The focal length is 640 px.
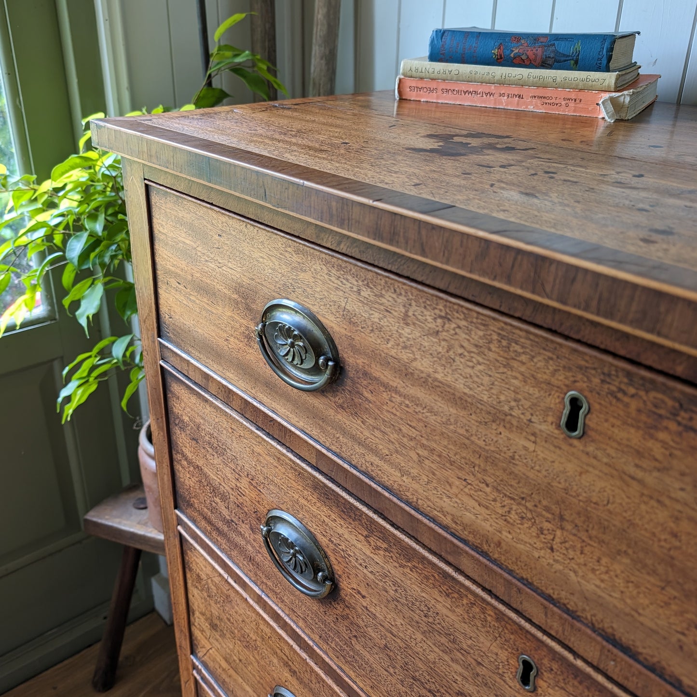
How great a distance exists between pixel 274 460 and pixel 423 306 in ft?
0.82

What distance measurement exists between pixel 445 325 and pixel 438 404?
0.05 metres

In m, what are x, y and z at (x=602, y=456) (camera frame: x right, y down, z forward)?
(0.14, 0.06, 0.34)

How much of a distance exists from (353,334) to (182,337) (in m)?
0.26

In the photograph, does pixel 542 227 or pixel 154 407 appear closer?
pixel 542 227

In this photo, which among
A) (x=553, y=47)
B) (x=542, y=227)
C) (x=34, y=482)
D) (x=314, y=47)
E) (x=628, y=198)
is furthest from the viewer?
(x=34, y=482)

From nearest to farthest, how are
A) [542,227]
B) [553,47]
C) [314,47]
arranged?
[542,227] < [553,47] < [314,47]

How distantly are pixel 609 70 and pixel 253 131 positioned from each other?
0.38m

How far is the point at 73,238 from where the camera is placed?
938 mm

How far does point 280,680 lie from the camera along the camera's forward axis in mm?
682

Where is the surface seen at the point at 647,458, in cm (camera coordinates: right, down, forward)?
(15, 6, 32)

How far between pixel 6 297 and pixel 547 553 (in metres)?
1.12

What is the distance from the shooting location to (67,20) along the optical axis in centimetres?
106

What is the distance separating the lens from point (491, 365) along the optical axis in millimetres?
379

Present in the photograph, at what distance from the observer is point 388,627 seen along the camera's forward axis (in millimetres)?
523

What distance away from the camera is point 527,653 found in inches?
16.6

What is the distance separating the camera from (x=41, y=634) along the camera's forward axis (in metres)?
1.42

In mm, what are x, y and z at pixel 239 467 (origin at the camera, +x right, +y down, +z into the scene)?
(-109, 119, 639)

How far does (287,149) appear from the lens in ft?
1.71

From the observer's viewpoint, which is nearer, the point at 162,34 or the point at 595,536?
the point at 595,536

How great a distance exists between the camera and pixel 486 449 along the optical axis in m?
0.40

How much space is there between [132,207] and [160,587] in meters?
1.20

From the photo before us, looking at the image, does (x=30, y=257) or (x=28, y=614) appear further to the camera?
(x=28, y=614)
